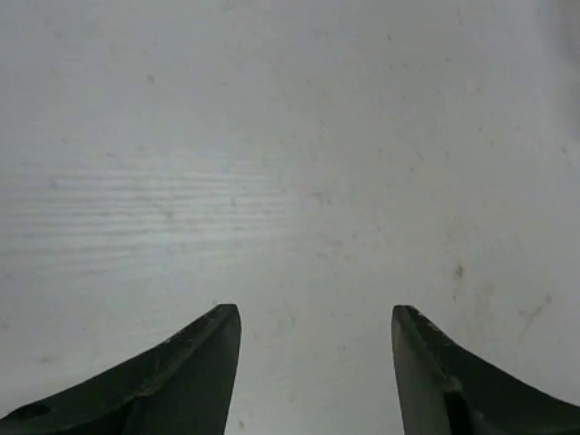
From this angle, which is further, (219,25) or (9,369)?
(219,25)

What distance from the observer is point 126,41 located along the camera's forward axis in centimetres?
25.5

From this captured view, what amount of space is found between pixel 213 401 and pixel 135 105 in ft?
0.554

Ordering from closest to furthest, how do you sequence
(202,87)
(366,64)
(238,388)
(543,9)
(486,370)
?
1. (486,370)
2. (238,388)
3. (202,87)
4. (366,64)
5. (543,9)

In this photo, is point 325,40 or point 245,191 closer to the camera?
point 245,191

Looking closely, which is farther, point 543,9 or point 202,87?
point 543,9

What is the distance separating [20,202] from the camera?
0.220 meters

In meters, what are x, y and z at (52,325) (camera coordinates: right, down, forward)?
(-0.098, 0.045, 0.216)

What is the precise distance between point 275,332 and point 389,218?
0.337 feet

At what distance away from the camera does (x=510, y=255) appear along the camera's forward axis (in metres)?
0.364

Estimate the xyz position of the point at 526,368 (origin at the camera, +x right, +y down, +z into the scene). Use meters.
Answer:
(0.171, 0.109, 0.353)

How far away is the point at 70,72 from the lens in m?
0.240

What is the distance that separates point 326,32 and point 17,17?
0.532ft

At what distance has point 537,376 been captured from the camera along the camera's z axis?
14.06 inches

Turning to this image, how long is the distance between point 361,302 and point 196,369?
0.639 feet

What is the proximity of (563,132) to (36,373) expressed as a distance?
1.371 feet

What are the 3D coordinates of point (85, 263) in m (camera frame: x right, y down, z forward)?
(-0.088, 0.020, 0.227)

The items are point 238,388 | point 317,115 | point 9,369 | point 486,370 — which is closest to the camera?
point 486,370

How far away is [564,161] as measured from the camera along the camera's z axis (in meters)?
0.418

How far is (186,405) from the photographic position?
10.2 centimetres

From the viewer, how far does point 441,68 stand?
361 mm

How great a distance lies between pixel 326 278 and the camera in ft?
0.934

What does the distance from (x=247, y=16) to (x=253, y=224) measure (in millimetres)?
114
